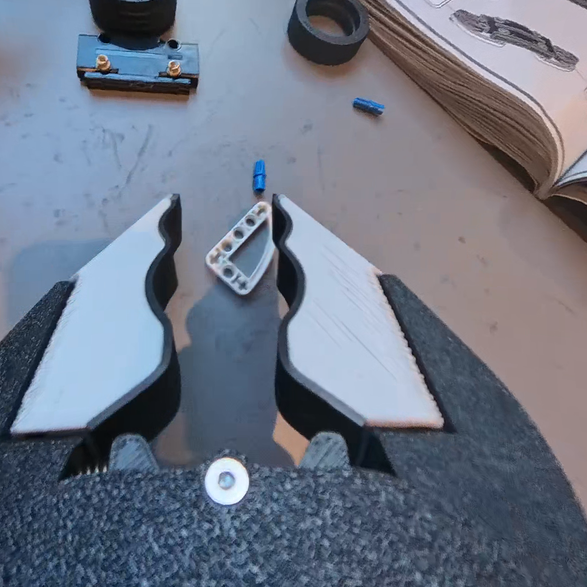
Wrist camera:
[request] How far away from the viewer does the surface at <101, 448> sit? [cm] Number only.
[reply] 6.4
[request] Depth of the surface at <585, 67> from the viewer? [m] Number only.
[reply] 0.208
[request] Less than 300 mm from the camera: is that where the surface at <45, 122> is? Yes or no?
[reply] Yes.
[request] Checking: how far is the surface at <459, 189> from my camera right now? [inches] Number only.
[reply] 8.1
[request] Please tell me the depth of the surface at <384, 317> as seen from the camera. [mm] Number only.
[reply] 90
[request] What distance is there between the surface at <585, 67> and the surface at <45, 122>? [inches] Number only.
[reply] 10.6
